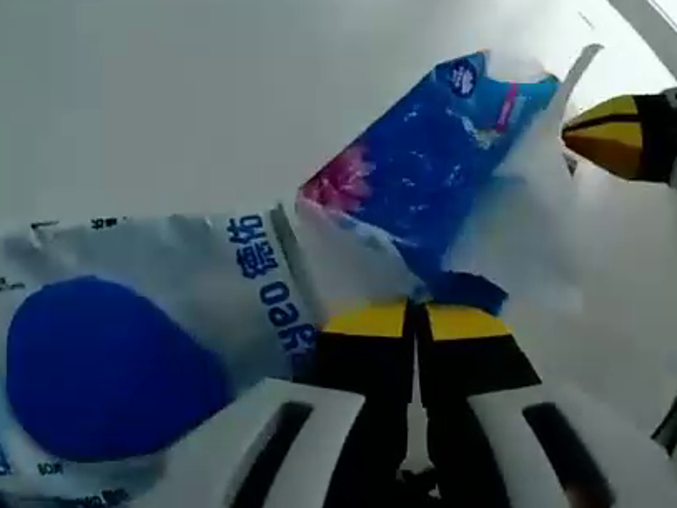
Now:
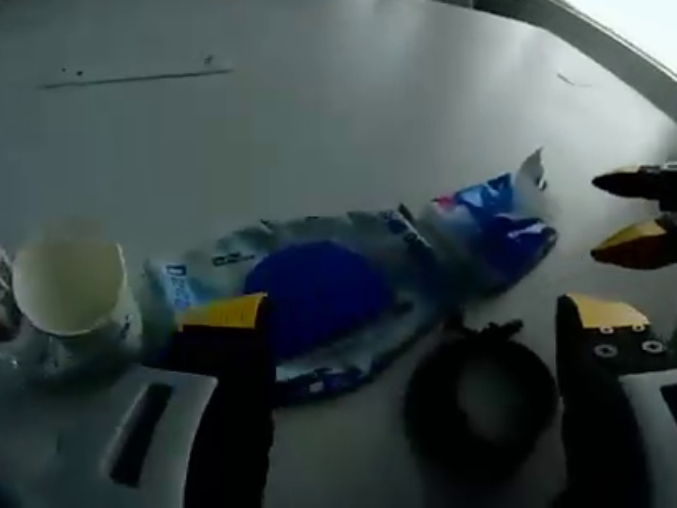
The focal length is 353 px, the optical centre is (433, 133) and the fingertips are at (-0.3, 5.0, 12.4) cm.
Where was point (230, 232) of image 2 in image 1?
out of view
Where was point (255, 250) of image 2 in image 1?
[26, 275]
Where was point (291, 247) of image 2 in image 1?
[58, 282]
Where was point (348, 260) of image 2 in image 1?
[143, 320]
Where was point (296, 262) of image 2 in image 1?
[53, 313]
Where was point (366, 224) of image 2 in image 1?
[197, 243]
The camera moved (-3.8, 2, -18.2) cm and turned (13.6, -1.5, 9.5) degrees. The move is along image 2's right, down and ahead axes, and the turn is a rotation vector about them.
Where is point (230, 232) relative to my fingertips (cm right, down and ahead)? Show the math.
Match in image 1: out of view, so can't triangulate
Depth ≈ 23.2 cm
Right of the camera ≈ -15.7 cm
Down from the camera ≈ 7.6 cm
Offset = (right, down, depth) - fingertips = (-15.7, 7.6, 23.2) - (-0.3, 5.0, 12.4) = (-15.4, 2.6, 10.8) cm
Would closing now pinch that exact spot? no
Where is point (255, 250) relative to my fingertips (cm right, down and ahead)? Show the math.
Match in image 1: (26, 275)
Lens distortion: too large to triangulate
Depth ≈ 22.9 cm
Right of the camera ≈ -13.3 cm
Down from the camera ≈ 8.7 cm
Offset = (right, down, depth) - fingertips = (-13.3, 8.7, 22.9) - (-0.3, 5.0, 12.4) = (-13.0, 3.7, 10.5) cm
Would closing now pinch that exact spot? no
